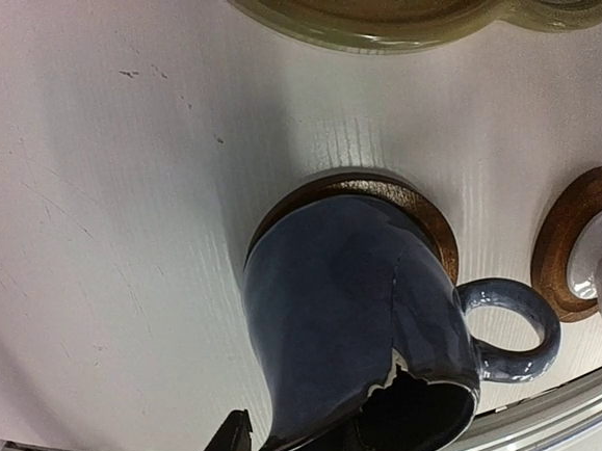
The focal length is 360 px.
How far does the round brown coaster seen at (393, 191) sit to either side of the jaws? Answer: Right: 43 millimeters
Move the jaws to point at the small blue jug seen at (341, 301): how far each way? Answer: Right: 13 millimeters / up: 24 millimeters
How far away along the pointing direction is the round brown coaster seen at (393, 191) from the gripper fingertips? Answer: 90 millimeters
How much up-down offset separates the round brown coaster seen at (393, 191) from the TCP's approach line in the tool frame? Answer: Up: 42 millimeters
